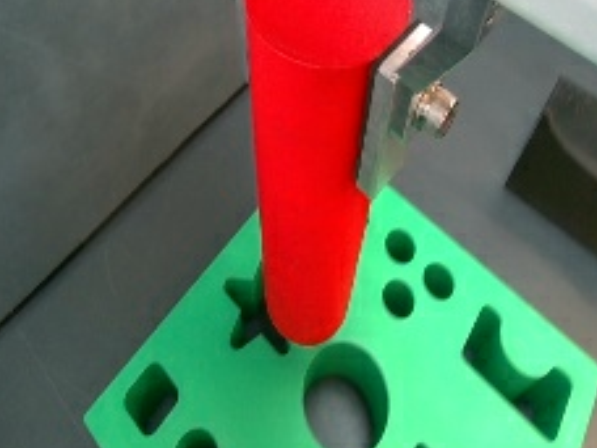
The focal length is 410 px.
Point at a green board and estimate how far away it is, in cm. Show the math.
Position in the image: (480, 410)
Edge pixels: (134, 357), (587, 357)
Apparent size = 587 - 134 = 453 px
Physical size ≈ 28.8 cm
Distance from the camera = focal length · physical size / apparent size = 410 · 28.8 / 453 = 26.1 cm
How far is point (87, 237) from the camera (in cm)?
34.1
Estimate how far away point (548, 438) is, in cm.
24.7
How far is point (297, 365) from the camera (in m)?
0.26
